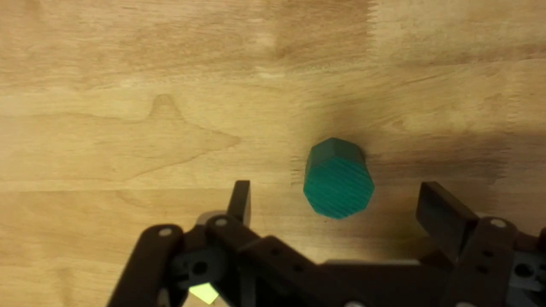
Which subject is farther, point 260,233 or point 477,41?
point 260,233

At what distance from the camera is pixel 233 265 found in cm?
10.2

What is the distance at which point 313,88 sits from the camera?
19.7cm

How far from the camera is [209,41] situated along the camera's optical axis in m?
0.196

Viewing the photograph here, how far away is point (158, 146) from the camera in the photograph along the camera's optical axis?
0.226 m

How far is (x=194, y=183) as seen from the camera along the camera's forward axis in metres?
0.232

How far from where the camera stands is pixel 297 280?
80 mm

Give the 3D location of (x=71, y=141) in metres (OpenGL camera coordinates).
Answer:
(-0.152, 0.011, -0.235)

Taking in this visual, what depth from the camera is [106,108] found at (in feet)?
0.728

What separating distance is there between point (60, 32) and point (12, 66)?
0.159 ft

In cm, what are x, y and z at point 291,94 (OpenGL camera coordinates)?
(1.1, 3.9, -20.0)

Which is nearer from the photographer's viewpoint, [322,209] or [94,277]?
[322,209]

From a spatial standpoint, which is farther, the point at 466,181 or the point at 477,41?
the point at 466,181

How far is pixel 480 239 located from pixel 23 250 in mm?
347

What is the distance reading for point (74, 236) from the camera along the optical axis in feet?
0.873

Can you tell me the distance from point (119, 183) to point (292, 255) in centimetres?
19.6

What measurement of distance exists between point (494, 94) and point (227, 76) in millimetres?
161

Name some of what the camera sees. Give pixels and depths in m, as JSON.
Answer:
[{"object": "green block", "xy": [339, 187], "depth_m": 0.176}, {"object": "yellow block", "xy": [204, 293], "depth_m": 0.230}]
